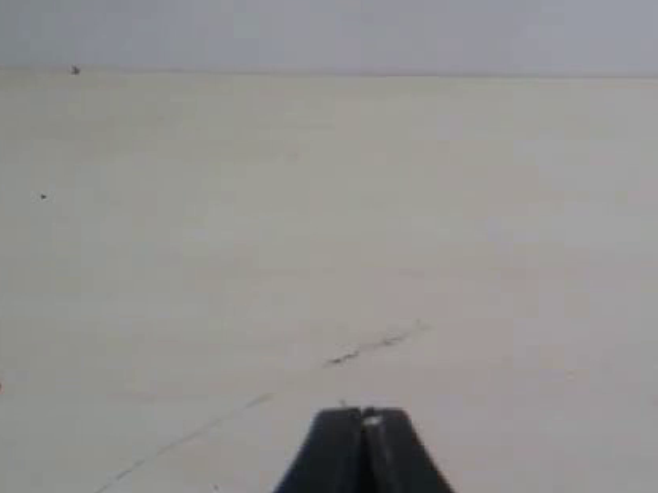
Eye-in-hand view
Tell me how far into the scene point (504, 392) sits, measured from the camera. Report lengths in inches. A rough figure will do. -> 14 inches or so.
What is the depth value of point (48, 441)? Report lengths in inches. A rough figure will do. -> Somewhere near 14 inches.
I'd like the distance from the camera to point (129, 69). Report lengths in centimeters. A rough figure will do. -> The camera is 69 centimeters from point (129, 69).
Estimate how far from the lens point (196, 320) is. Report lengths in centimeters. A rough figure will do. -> The depth is 41 centimeters.
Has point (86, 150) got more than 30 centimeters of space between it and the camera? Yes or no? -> Yes.
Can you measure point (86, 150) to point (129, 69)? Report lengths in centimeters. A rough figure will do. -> Estimated: 15 centimeters.
